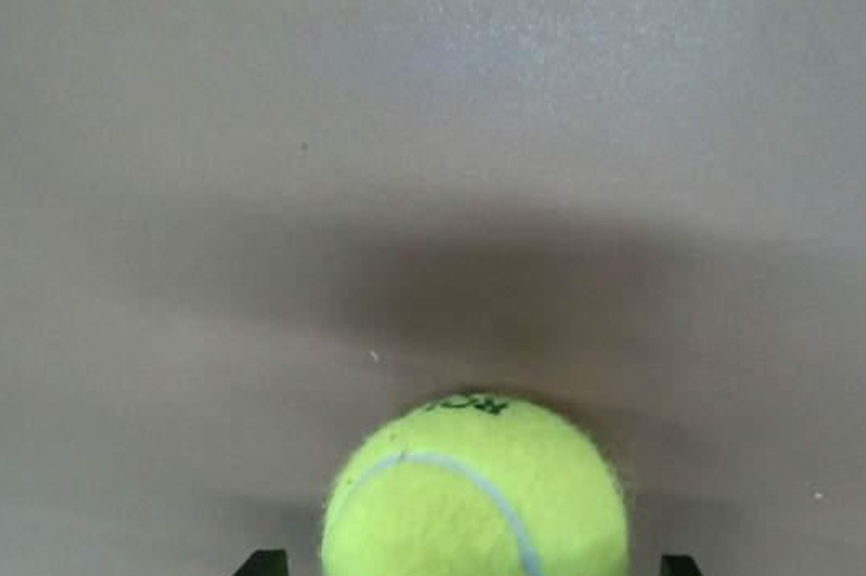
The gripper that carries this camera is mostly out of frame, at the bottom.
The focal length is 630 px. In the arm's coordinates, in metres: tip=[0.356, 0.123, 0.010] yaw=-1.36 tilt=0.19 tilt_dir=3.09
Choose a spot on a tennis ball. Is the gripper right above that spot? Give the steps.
Tennis ball: pixel (476, 529)
Going straight down, the gripper lands at: (480, 570)
Gap right in the picture ≈ 0.004 m
Gap up in the picture ≈ 0.034 m
Picture right, in the arm's axes = (cos(yaw), sin(yaw)) = (cos(-1.36), sin(-1.36)) = (0.209, -0.978)
Picture up, in the arm's axes = (-sin(yaw), cos(yaw)) = (0.978, 0.209)
Move = gap right · picture right + gap up · picture up = 0.004 · (0.209, -0.978) + 0.034 · (0.978, 0.209) = (0.034, 0.003) m
Target = tip + move = (0.356, 0.123) + (0.034, 0.003) = (0.390, 0.126) m
Distance to move = √(0.034² + 0.003²) = 0.034 m
Lined up (within 0.02 m)? 0.034 ≥ 0.02, so no
